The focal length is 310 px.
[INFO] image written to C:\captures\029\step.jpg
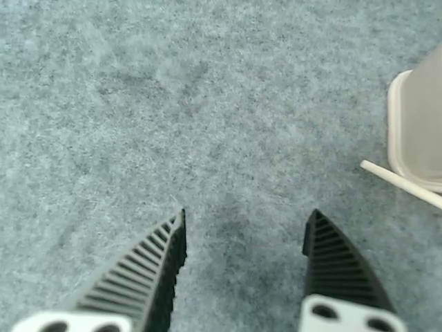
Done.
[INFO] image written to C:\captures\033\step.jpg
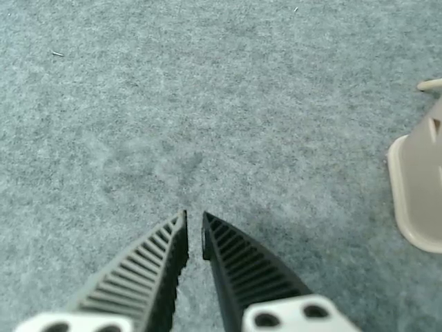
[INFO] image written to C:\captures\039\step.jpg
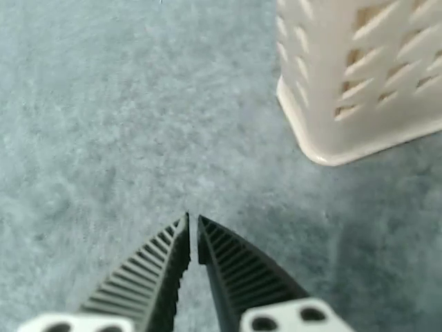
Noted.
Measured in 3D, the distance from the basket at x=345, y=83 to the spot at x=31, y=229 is 6.9 inches.
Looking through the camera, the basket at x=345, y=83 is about 4.1 inches away.
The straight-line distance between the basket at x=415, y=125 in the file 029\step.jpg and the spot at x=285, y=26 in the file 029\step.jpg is 3.3 inches.
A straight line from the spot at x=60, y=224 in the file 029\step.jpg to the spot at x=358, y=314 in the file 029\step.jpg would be 4.9 inches long.
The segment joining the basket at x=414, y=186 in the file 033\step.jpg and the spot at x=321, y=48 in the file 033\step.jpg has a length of 4.2 inches.
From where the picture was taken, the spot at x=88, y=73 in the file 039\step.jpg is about 8.5 inches away.
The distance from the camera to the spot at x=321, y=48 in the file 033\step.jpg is 8.2 inches.
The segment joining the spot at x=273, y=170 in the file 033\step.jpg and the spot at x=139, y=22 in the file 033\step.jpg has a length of 5.7 inches.
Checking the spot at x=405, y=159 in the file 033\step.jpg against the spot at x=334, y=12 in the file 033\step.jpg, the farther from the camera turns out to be the spot at x=334, y=12 in the file 033\step.jpg.
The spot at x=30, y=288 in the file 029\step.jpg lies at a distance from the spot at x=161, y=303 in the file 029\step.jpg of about 3.3 inches.
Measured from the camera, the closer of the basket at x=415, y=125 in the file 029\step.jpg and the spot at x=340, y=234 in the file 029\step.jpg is the spot at x=340, y=234 in the file 029\step.jpg.
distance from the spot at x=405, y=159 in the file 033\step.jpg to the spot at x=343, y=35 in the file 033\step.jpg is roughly 3.9 inches
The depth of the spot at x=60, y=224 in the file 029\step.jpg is 5.6 inches.
